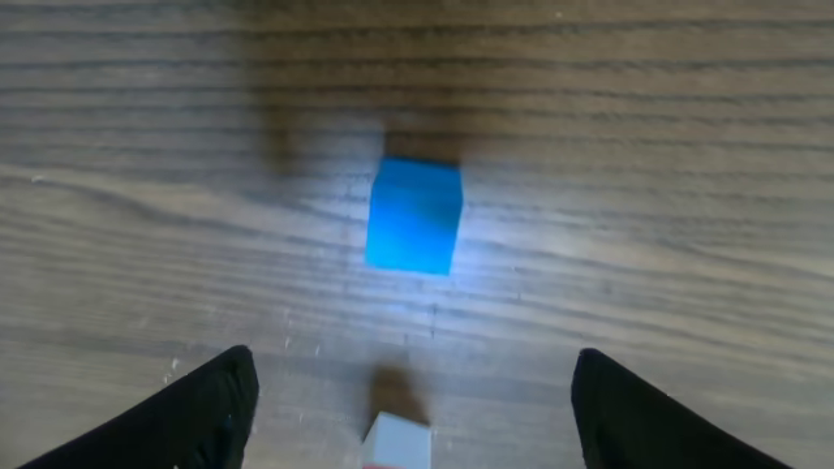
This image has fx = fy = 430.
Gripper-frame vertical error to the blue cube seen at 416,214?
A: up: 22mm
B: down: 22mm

A

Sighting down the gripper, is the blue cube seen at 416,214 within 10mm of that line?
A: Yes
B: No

B

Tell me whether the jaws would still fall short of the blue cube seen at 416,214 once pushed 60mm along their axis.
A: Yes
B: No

B

